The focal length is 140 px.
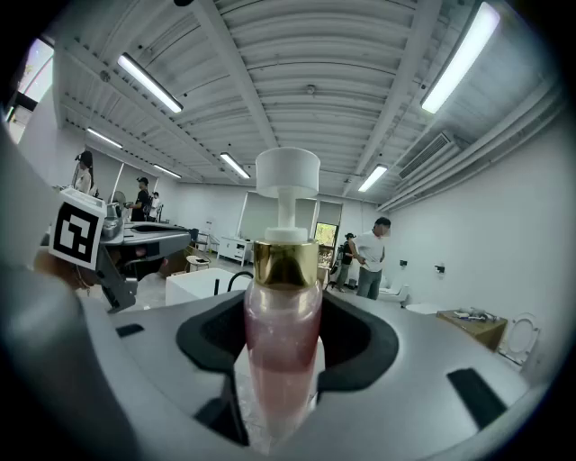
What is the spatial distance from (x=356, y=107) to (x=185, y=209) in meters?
6.363

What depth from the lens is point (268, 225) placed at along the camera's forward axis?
444.0 centimetres

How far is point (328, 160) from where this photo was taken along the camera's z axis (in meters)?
2.587

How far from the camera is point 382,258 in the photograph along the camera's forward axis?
5.691 feet

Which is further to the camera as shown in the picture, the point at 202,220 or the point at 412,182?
the point at 202,220

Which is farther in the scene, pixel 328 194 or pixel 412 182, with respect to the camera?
pixel 328 194

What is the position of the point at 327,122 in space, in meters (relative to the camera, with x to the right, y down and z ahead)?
(0.561, -1.519, 1.644)

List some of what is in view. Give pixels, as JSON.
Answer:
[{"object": "bottle", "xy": [284, 338]}]

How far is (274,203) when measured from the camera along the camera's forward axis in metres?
4.487

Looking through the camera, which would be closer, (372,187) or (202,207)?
(372,187)

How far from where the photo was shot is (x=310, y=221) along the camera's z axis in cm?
423.8

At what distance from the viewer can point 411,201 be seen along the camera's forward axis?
2497mm

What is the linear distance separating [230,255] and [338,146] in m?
3.988

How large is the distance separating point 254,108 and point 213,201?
4133mm

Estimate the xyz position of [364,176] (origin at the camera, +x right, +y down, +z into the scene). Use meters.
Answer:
(1.581, -1.065, 2.537)

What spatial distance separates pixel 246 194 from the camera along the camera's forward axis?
4577 millimetres

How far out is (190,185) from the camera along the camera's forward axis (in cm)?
500.6

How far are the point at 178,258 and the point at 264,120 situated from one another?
8.548ft
